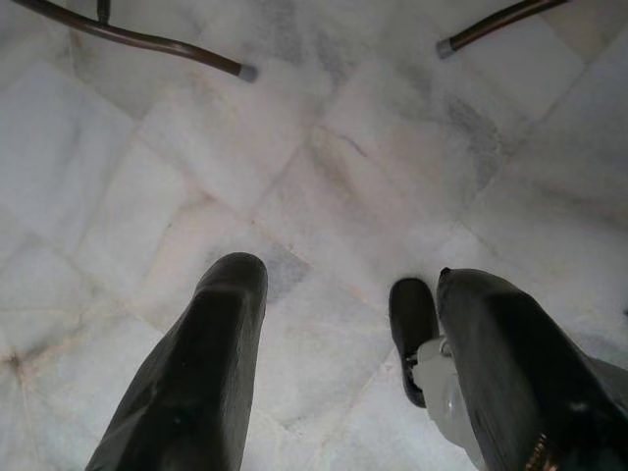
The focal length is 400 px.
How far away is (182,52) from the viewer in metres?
0.611

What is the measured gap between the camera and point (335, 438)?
64.9 centimetres

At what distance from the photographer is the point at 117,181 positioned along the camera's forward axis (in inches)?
28.78

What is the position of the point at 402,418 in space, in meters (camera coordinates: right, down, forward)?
(0.137, 0.295, 0.634)

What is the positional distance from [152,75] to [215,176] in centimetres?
23.0

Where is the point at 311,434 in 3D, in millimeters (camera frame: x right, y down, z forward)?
(-10, 331, 655)

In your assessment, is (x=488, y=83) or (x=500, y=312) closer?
(x=500, y=312)

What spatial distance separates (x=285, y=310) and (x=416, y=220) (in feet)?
0.868

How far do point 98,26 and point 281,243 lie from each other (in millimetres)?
410

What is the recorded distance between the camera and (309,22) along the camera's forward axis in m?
0.688

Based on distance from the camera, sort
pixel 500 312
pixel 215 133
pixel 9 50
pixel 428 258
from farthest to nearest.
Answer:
pixel 9 50 > pixel 215 133 > pixel 428 258 > pixel 500 312

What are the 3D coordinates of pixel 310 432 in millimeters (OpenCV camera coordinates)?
(-12, 328, 655)

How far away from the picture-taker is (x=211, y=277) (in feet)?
0.278

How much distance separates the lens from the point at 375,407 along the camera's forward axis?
0.641m

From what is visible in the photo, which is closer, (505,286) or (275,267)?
(505,286)

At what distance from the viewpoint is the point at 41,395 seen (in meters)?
0.735

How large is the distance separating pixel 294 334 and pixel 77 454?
46.9cm

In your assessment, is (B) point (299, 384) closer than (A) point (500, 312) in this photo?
No

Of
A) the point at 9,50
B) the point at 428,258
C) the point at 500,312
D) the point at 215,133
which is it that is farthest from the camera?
the point at 9,50

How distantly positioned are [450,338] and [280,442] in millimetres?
659

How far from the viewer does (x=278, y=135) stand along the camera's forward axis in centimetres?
68.7

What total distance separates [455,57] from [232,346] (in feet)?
2.322

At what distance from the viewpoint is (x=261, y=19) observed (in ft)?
2.301
